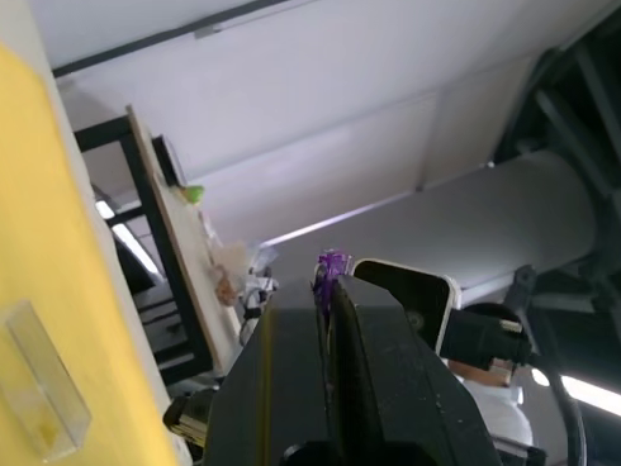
**Question:** Give me the depth of the tiny purple fuse seen at (332, 262). Measure in centimetres. Tell me briefly.
**Answer:** 10.6 centimeters from the camera.

**Question:** Distance of the point at (67, 147) from the lens? Measure in centimetres. Tell me briefly.
**Answer:** 57.3 centimeters.

**Question:** Find the depth of the point at (388, 315). Measure in centimetres. Answer in a sentence.
**Answer:** That's 7.8 centimeters.

**Question:** Is the point at (56, 160) more distant from the camera than 20 centimeters?
**Answer:** yes

**Question:** What distance is there between the tiny purple fuse seen at (332, 262) and the point at (1, 414)? Measure in centimetres. Tell me briefly.
**Answer:** Straight line: 23.6 centimeters.

**Question:** Nearer to camera: the point at (221, 415), or the point at (67, 165)? Tell me briefly.
**Answer:** the point at (221, 415)

